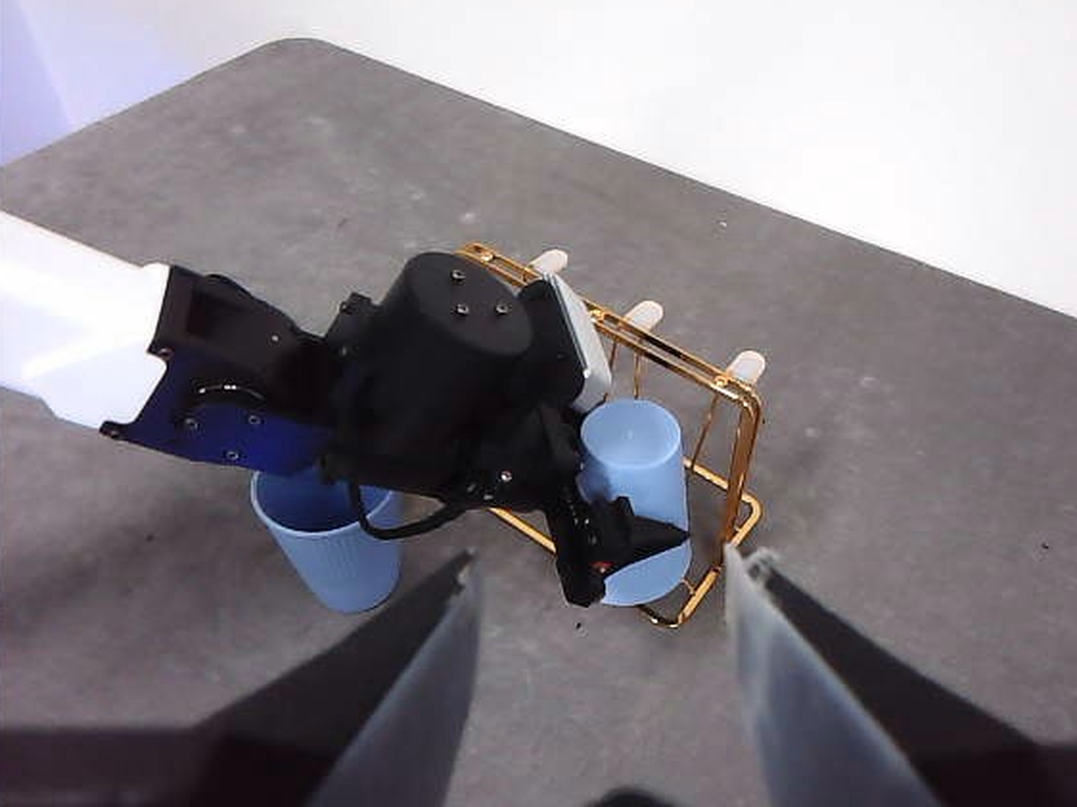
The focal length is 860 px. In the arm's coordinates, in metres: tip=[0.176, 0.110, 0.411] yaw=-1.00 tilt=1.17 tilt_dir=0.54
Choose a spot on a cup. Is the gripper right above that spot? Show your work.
Cup: at (631, 436)
Going straight down, the gripper lands: below the picture
Offset right in the picture: about 0.021 m
Offset up in the picture: about 0.187 m
Picture right, in the arm's axes = (cos(yaw), sin(yaw)) = (cos(-1.00), sin(-1.00)) = (0.540, -0.841)
Picture up, in the arm's axes = (-sin(yaw), cos(yaw)) = (0.841, 0.540)
Move = offset right * picture right + offset up * picture up = 0.021 * (0.540, -0.841) + 0.187 * (0.841, 0.540) = (0.169, 0.083) m
New position = tip + move = (0.176, 0.110) + (0.169, 0.083) = (0.345, 0.193) m
Length of the move = sqrt(0.169^2 + 0.083^2) = 0.188 m
Lined up (within 0.02 m)? 0.188 >= 0.02, so no
